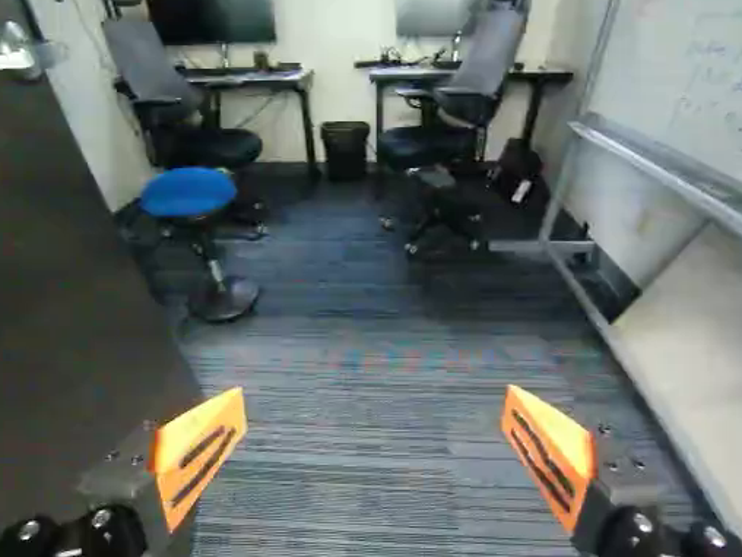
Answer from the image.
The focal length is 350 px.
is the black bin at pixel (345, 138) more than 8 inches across yes
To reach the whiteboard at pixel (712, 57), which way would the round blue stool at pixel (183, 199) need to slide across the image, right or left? right
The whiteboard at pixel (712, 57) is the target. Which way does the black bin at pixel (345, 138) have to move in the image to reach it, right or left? right
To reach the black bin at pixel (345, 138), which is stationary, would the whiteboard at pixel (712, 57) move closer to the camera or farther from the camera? farther
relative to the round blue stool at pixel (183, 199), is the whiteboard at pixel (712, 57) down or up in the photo up
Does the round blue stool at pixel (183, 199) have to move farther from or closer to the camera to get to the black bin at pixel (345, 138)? farther
